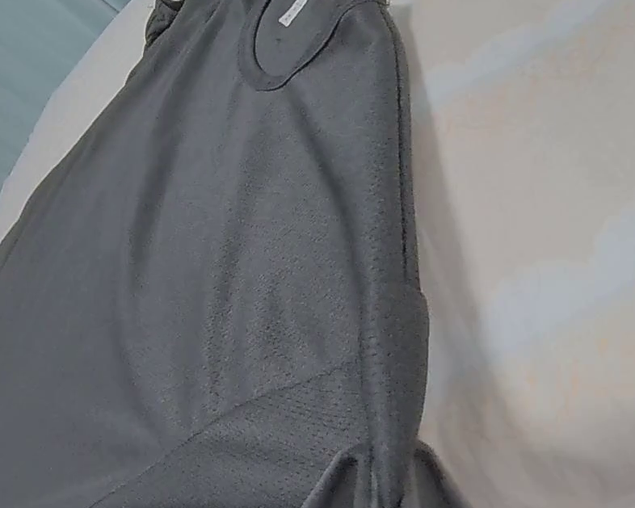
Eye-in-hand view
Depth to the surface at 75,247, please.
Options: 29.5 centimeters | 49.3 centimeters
29.5 centimeters
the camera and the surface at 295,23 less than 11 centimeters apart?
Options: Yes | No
No
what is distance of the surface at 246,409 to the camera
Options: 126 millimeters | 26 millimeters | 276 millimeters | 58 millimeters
126 millimeters
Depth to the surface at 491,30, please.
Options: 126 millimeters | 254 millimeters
126 millimeters
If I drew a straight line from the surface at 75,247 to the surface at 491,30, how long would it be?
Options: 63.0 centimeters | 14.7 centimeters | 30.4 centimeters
30.4 centimeters
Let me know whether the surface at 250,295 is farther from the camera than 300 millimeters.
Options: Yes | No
No
